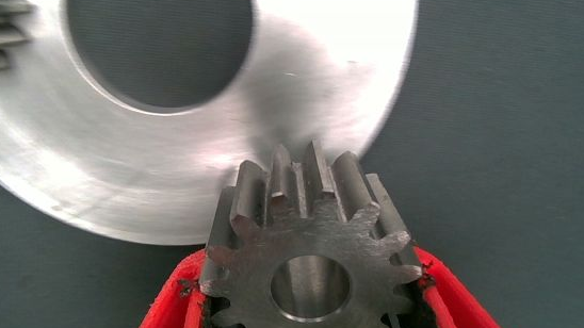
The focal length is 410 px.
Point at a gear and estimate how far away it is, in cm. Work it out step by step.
Position in the image: (309, 293)
Edges: (212, 229), (402, 284)
Apparent span = sqrt((402 - 212)**2 + (284 - 229)**2) = 198 px
True span ~ 3.7 cm
Depth = focal length * true span / apparent span = 410 * 3.7 / 198 = 7.7 cm
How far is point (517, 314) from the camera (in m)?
0.165
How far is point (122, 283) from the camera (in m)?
0.149
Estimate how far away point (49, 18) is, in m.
0.111
